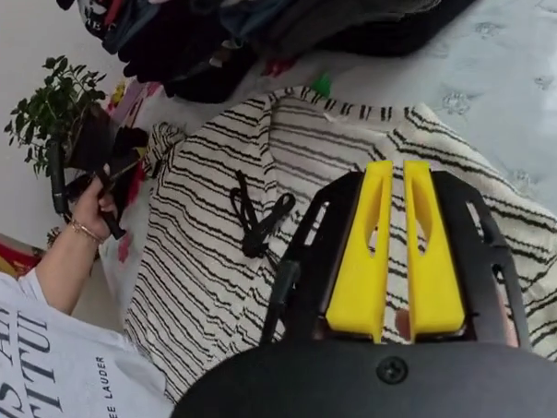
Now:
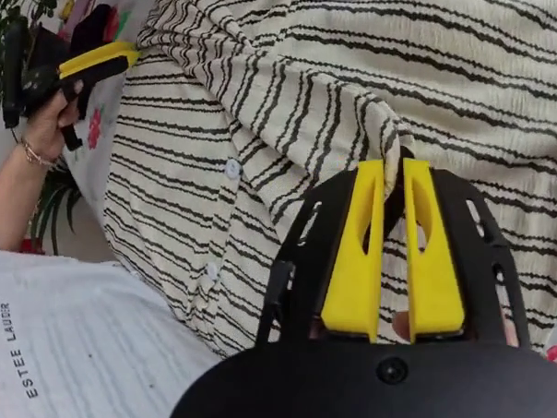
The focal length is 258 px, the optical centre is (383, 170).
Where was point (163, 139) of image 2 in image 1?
[175, 310]
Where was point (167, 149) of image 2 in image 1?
[177, 319]
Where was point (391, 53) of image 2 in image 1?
hidden
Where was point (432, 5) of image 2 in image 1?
hidden
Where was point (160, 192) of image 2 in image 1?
[170, 343]
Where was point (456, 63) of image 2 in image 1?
hidden
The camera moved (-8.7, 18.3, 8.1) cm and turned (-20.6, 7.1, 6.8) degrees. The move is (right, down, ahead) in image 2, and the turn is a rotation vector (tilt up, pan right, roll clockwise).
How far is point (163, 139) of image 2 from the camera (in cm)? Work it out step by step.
Same point in image 1: (175, 310)
Lens distortion: too large to triangulate
Estimated depth ~ 23.4 cm
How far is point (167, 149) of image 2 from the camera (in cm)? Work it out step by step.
Same point in image 1: (177, 319)
Lens distortion: too large to triangulate
Estimated depth ~ 23.2 cm
